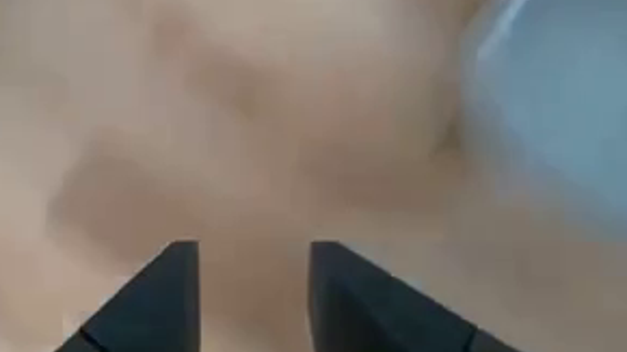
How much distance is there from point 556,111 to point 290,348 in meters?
0.13

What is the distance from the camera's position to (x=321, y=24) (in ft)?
0.79

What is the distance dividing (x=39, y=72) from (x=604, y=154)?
195 mm

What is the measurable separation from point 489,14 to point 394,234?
0.08m

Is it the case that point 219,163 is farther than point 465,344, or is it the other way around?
point 219,163

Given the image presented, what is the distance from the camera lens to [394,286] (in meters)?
0.09

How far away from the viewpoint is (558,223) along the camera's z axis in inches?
10.00

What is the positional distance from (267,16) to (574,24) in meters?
0.10

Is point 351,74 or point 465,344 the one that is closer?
point 465,344

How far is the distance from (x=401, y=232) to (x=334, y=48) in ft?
0.23

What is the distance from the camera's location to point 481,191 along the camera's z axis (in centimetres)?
25.3

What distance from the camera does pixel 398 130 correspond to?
0.817 feet

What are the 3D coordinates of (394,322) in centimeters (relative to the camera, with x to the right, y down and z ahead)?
(0.8, 1.6, 7.9)

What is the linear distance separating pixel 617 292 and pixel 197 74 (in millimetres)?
162

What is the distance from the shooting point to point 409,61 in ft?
0.80

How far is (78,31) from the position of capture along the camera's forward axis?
23.9 cm

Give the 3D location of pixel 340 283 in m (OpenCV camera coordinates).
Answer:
(0.003, 0.013, 0.090)

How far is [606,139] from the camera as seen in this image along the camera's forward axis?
245 millimetres

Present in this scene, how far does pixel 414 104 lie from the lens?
0.25m

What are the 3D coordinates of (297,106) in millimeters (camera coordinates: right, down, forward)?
(-6, -24, 246)

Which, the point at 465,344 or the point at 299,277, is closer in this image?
the point at 465,344
